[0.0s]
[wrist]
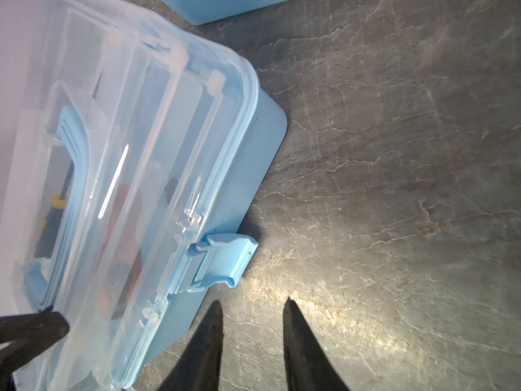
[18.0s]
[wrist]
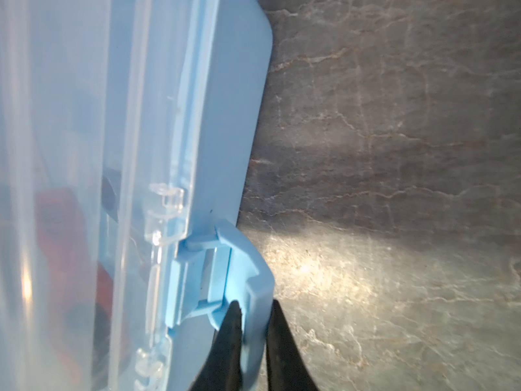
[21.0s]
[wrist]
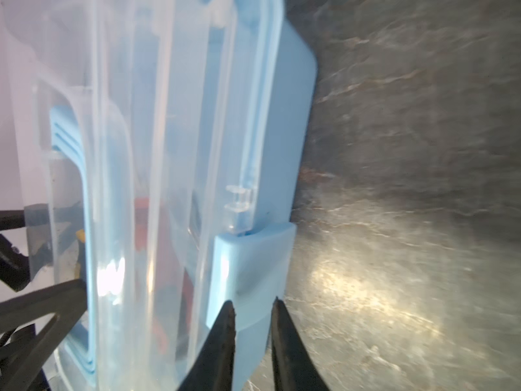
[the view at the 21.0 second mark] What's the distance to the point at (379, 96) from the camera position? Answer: 5.2 inches
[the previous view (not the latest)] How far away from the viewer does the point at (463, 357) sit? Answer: 4.9 inches
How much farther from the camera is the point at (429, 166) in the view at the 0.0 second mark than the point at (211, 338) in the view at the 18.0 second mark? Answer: 1.0 inches
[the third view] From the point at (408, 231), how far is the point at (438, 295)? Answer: 1.4 inches
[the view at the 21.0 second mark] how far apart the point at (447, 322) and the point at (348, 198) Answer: 3.2 inches
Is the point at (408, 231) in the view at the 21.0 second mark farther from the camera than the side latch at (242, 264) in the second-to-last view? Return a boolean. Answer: True
